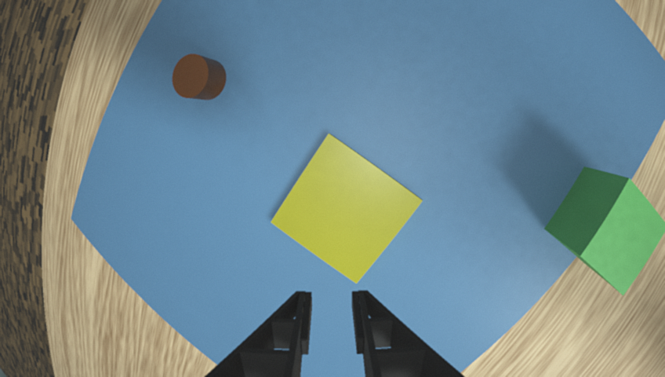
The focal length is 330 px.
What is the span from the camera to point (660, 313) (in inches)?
7.10

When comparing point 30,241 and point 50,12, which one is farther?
point 30,241

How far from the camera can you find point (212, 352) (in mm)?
265

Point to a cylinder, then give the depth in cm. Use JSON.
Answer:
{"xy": [198, 77], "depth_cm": 19.3}

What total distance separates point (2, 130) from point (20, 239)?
713 millimetres

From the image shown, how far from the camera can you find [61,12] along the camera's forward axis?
108.8 cm

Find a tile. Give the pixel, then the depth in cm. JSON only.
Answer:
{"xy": [345, 209], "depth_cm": 21.3}

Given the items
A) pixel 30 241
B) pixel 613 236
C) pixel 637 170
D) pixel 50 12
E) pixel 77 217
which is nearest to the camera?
pixel 613 236

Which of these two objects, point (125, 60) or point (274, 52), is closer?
point (274, 52)

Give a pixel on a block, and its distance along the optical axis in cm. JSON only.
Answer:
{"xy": [608, 226], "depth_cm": 13.6}

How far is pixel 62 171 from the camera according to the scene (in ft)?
0.88

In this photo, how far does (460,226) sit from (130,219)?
0.884ft

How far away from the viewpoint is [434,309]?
0.22m

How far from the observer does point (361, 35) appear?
194mm

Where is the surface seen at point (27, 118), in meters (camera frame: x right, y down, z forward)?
(-1.695, -0.386, 1.242)

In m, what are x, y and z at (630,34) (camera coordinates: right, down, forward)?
(0.222, -0.115, 0.153)

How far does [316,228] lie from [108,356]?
1.111ft

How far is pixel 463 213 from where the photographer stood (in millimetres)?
203

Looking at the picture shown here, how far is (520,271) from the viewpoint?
20.1 cm

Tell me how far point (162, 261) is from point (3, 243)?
262.5 centimetres
